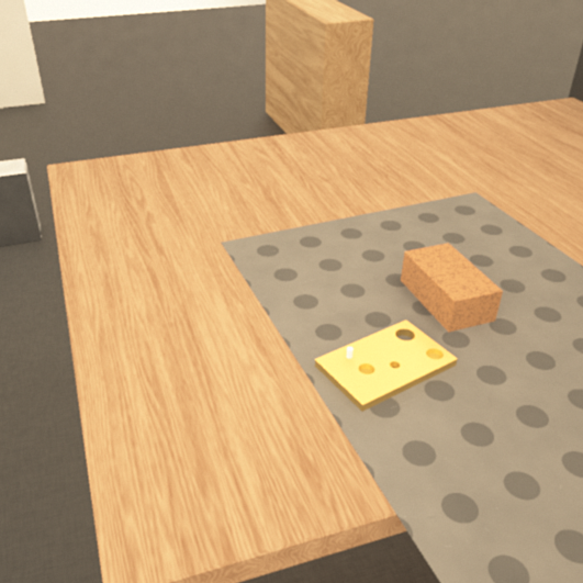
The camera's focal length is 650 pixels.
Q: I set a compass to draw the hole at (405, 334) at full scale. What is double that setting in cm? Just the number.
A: 2
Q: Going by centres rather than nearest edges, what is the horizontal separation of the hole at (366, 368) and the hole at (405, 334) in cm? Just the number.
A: 7
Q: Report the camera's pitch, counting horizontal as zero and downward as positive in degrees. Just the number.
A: 35
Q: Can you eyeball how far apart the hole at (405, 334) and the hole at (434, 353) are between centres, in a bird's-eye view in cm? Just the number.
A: 4
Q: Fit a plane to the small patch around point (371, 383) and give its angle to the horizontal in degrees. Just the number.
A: 0
